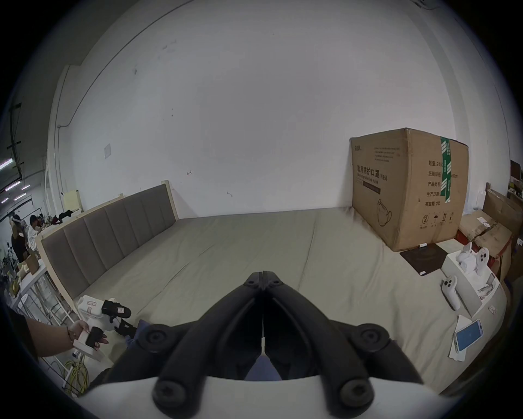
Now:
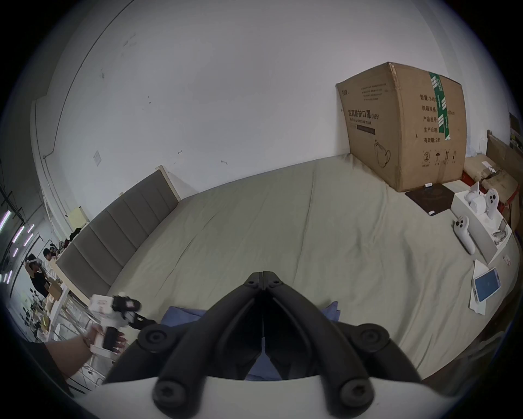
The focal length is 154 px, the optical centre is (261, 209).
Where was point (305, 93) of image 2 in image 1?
[320, 143]
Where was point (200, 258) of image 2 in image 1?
[192, 287]
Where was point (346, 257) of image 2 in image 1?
[338, 311]
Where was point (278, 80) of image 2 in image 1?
[298, 125]
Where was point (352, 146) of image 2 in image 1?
[355, 200]
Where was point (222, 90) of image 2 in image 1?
[243, 123]
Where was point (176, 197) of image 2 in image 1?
[175, 215]
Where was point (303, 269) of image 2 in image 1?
hidden
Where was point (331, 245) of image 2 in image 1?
[325, 298]
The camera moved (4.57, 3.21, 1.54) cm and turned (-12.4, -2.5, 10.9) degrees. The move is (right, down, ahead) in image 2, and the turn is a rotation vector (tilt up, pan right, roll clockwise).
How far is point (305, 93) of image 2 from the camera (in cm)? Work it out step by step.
Match in image 1: (320, 143)
Lens distortion: too large to triangulate
Depth ≈ 78.8 cm
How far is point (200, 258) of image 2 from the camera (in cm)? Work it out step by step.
Match in image 1: (192, 287)
Lens distortion: too large to triangulate
Depth ≈ 53.8 cm
